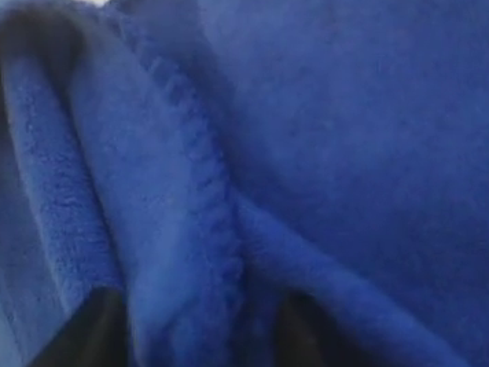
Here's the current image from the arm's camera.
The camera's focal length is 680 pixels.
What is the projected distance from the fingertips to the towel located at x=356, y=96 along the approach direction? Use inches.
0.3 inches
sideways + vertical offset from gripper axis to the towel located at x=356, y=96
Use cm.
right: 2.7 centimeters; up: 4.4 centimeters
